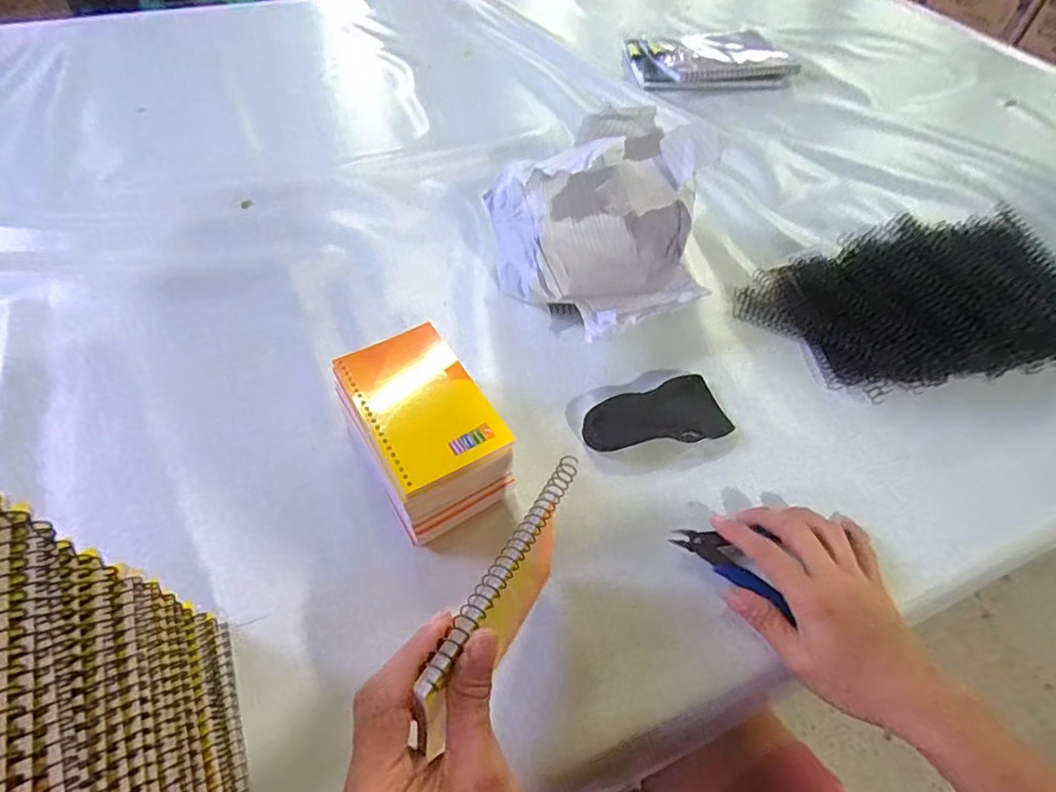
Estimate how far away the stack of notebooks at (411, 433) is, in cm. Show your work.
Endpoints: (388, 337), (477, 514)
Physical span ≈ 14.7 cm
Span in pixels = √((477 − 388)² + (514 − 337)²) = 198 px
Focal length ≈ 560 px
Distance from the camera = focal length × physical span ÷ span in pixels = 560 × 14.7 ÷ 198 = 41.6 cm
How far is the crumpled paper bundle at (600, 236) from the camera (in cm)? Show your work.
Endpoints: (482, 199), (694, 199)
Physical span ≈ 19.7 cm
Span in pixels = 694 − 482 = 212 px
Distance from the camera = focal length × physical span ÷ span in pixels = 560 × 19.7 ÷ 212 = 52.0 cm
